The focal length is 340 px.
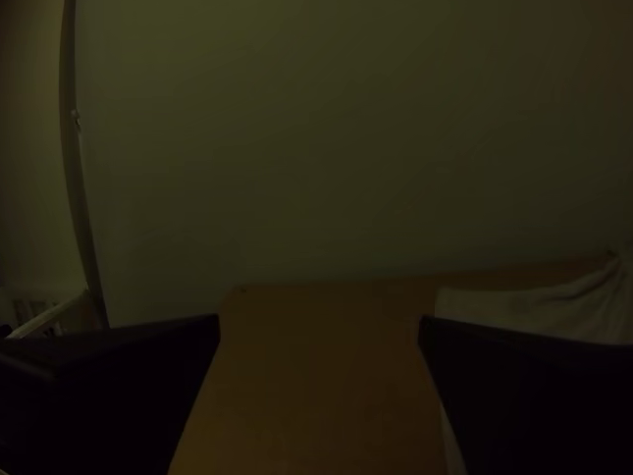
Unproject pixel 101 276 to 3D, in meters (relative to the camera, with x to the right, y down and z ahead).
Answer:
(-0.497, 0.090, 0.669)

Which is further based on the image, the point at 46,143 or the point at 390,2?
the point at 46,143

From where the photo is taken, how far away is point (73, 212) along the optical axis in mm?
624

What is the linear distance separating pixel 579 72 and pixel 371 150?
0.460 metres

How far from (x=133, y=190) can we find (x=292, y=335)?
0.442 m

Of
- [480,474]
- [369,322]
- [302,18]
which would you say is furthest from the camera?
[302,18]

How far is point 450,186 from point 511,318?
257mm

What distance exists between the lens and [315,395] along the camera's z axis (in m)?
0.292

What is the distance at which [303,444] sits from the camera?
23.1 centimetres

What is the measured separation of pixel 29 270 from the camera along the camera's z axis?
700 millimetres

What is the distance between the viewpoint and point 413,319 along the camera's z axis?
406 millimetres

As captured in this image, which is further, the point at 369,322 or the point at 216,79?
the point at 216,79

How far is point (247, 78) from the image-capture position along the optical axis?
0.523m

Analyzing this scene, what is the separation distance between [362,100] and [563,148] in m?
0.386

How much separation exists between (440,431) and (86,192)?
0.759 m

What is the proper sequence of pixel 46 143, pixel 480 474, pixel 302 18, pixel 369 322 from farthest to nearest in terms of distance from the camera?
pixel 46 143, pixel 302 18, pixel 369 322, pixel 480 474

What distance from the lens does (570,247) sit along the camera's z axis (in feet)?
1.737

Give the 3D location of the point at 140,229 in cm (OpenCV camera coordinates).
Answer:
(-35.5, -1.7, 62.2)

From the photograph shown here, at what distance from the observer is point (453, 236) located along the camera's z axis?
0.556m

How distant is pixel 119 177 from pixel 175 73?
237 mm

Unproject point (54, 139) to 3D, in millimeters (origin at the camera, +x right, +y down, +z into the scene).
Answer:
(-599, -223, 580)

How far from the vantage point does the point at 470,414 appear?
0.231 ft
